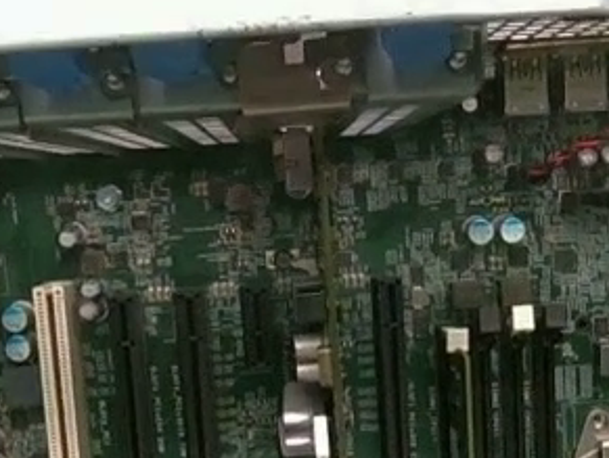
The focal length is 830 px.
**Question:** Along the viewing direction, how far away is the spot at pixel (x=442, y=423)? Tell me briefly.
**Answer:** Close to 261 millimetres.

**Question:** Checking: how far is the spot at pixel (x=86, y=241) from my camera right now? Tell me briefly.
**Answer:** About 258 millimetres.

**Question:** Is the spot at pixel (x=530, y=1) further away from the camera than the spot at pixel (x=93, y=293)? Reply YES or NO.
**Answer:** NO

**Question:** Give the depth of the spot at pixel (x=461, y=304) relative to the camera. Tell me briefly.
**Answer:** 257 millimetres from the camera.

